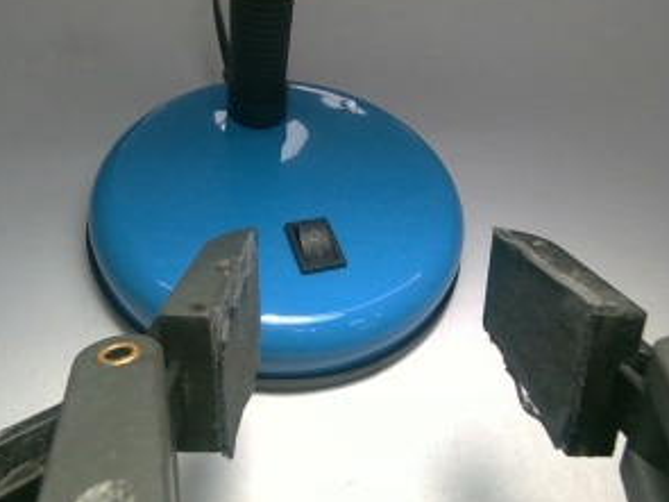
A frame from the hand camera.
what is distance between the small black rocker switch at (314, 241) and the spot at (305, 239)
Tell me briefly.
Roughly 3 millimetres in a straight line.
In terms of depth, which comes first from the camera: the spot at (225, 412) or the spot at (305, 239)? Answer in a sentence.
That would be the spot at (225, 412).
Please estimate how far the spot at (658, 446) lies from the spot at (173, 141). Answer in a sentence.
The distance is about 173 millimetres.
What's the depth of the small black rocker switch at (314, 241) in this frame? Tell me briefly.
163 millimetres or so.
